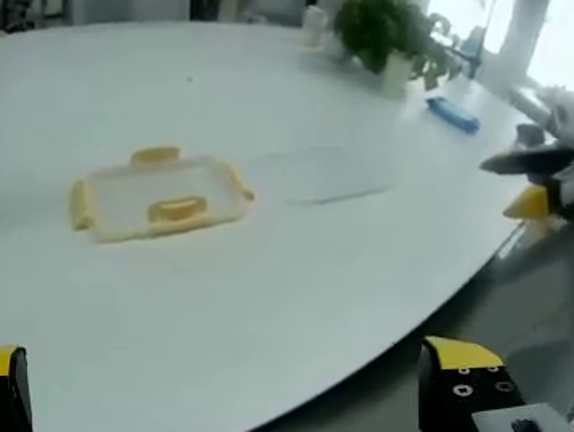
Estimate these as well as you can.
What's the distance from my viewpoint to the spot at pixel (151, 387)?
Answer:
about 21.6 centimetres
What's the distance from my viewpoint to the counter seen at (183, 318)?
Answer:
about 26.9 centimetres
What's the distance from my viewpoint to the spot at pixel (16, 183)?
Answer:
about 31.2 centimetres
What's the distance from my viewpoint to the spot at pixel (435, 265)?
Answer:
about 40.6 centimetres
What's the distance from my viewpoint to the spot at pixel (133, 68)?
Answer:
about 63.5 centimetres
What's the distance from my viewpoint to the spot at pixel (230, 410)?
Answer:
about 22.3 centimetres
